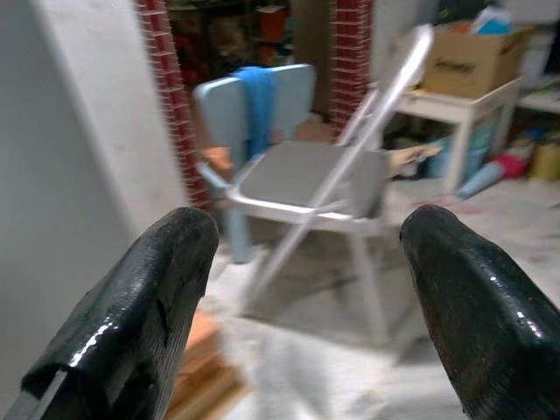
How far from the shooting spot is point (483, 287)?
0.065 metres

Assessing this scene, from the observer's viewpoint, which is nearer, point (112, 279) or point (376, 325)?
point (112, 279)

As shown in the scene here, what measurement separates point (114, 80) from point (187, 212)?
3.186ft

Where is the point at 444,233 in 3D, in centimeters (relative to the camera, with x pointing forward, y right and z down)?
(8.1, 3.8, 0.6)

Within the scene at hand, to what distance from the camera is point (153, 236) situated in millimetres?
74

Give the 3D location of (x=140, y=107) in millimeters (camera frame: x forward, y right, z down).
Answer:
(974, -383, -274)

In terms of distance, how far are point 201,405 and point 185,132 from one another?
73.1cm

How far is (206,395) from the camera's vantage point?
80.0 cm

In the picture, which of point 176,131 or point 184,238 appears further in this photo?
point 176,131

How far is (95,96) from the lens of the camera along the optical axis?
0.896 m

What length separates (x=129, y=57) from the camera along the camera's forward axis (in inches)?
36.06

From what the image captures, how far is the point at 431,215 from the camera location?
0.091m

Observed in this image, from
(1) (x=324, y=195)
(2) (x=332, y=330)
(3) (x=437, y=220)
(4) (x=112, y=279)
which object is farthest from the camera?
(2) (x=332, y=330)

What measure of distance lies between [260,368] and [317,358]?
0.146 m

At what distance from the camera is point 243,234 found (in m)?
1.170

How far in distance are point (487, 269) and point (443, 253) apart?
0.041 feet

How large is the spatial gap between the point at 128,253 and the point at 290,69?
3.281ft

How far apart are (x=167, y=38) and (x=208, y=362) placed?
0.833 metres

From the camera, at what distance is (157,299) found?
0.209ft

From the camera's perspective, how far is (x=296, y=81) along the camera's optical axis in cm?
101.4

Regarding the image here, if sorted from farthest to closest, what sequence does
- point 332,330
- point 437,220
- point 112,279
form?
point 332,330
point 437,220
point 112,279

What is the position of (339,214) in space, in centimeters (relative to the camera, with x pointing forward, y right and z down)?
(77.4, 13.2, 1.9)

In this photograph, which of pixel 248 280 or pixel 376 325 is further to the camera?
pixel 248 280
